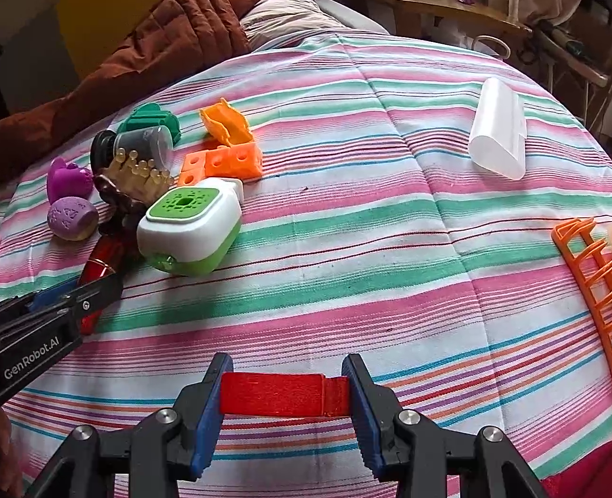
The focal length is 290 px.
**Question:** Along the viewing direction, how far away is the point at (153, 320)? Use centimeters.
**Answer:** 15.6 cm

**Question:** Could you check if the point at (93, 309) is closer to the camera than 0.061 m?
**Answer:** no

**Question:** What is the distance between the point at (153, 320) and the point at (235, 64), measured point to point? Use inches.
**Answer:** 13.3 in

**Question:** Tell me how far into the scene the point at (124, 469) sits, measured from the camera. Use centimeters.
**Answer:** 5.2 cm

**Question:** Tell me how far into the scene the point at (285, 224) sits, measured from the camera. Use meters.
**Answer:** 0.186 m

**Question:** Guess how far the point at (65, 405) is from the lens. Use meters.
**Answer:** 0.123 m

